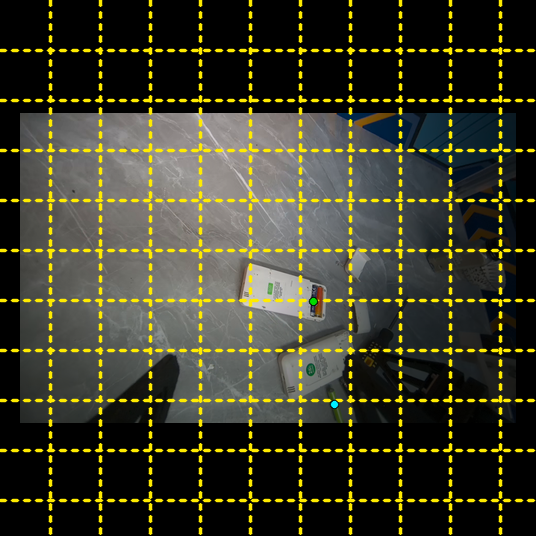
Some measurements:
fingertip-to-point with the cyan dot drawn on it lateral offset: right by 108 mm
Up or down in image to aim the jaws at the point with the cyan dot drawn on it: down
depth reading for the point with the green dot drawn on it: 270 mm
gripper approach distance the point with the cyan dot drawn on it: 78 mm
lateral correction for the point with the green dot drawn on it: right
